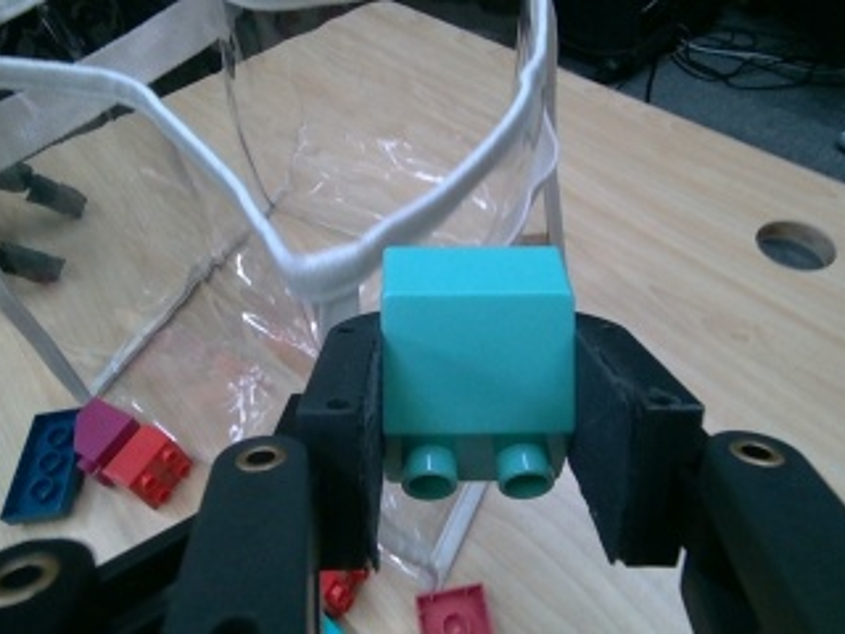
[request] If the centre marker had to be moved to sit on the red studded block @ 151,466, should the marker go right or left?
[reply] left
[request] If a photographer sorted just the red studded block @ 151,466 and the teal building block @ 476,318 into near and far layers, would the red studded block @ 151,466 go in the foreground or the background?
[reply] the background
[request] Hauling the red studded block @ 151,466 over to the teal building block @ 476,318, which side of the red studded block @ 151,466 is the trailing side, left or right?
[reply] left
